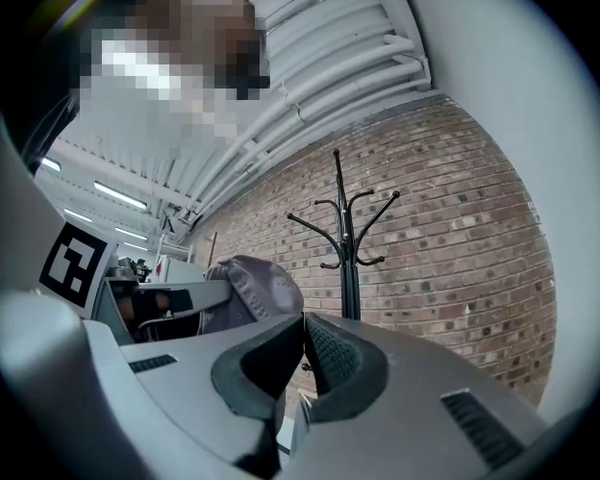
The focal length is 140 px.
Q: Who is nearer to the camera, the stand @ <347, 251> or point <326, 258>?
A: The stand @ <347, 251>
Q: Please identify which of point <413, 202> and the cap @ <258, 286> is nearest the camera.
A: The cap @ <258, 286>
Q: From where this photo was taken, how far away is point <365, 179>?
A: Roughly 78.1 cm
Q: Estimate the camera's range to point <282, 296>.
A: Roughly 17.3 cm
Q: I'd like the distance from the camera to point <358, 171>.
A: Roughly 82.7 cm
Q: how far away is point <401, 183> from the camera in this shot
A: Roughly 64.2 cm
